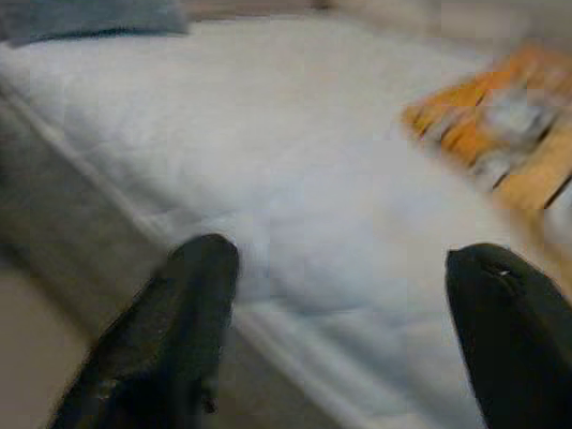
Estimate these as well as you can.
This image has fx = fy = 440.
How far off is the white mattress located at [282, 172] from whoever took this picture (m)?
around 0.595 m

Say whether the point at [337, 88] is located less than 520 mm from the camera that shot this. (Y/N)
N

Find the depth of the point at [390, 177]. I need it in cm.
around 60.3 cm

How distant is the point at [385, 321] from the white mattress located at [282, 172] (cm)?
around 25.5 cm

